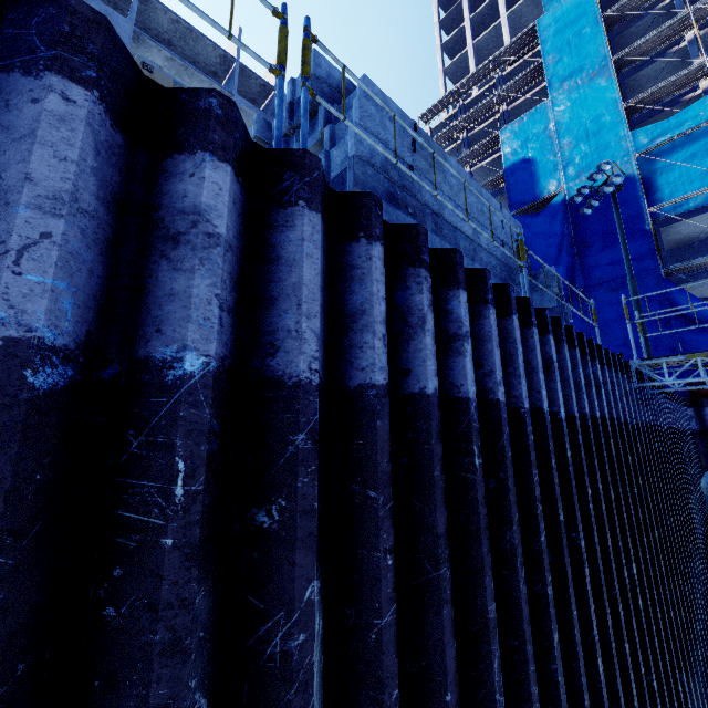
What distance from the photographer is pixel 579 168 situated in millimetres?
24938

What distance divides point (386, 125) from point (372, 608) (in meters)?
4.26

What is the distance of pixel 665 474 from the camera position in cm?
802

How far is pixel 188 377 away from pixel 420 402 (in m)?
1.44

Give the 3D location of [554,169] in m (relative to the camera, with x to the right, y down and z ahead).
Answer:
(14.85, -13.63, 26.19)

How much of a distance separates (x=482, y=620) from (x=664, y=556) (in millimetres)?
6586

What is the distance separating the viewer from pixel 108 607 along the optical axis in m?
1.09

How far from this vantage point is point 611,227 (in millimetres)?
22938

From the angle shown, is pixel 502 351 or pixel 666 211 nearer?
pixel 502 351

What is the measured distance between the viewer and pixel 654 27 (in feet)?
84.7

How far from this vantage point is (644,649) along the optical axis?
4.57 m

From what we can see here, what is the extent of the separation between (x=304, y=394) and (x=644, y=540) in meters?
6.72

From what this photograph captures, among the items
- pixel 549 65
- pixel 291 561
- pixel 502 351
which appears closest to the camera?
pixel 291 561

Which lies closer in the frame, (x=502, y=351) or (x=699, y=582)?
(x=502, y=351)

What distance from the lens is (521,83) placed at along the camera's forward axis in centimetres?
3036

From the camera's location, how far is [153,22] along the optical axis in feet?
96.1

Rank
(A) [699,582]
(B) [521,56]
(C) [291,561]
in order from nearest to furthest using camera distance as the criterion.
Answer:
(C) [291,561], (A) [699,582], (B) [521,56]

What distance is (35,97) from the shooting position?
3.70 ft

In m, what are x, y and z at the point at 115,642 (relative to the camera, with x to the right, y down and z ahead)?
(-0.72, 0.87, 1.07)

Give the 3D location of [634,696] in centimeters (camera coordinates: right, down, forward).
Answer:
(309, 377, 390)

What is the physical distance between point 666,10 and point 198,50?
3640 cm

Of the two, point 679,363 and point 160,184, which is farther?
point 679,363

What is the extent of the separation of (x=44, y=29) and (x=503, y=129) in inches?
1432
